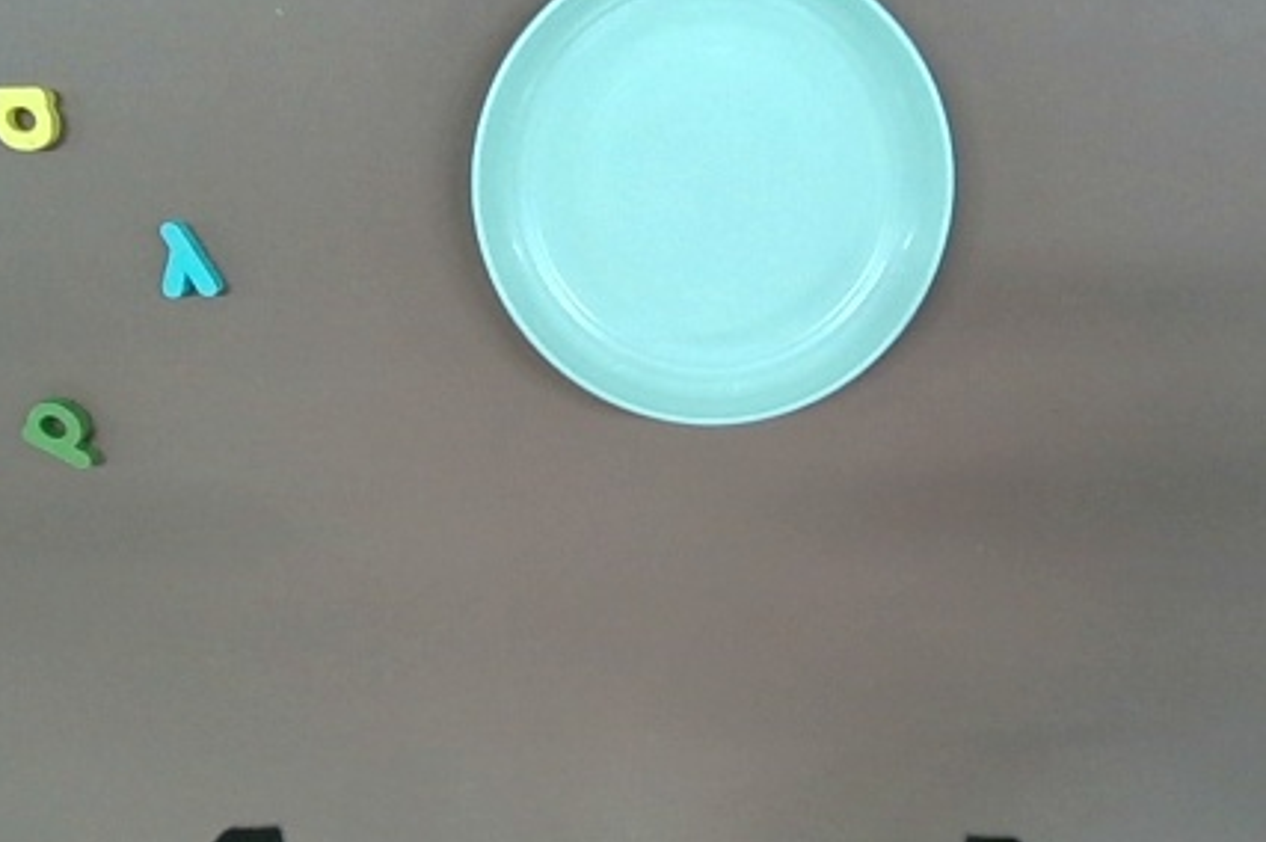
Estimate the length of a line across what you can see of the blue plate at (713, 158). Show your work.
Physical size: about 19.8 cm
Edges: (472, 180), (953, 180)
Size in the image = 953 - 472 = 481 px
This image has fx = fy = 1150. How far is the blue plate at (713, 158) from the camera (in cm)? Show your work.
Depth = focal length * physical size / size in the image = 1150 * 19.8 / 481 = 47.3 cm
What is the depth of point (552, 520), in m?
0.547
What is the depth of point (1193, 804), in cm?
61.9
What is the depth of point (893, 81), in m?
0.466
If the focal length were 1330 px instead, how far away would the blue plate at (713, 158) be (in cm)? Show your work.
Depth = focal length * physical size / size in the image = 1330 * 19.8 / 481 = 54.7 cm
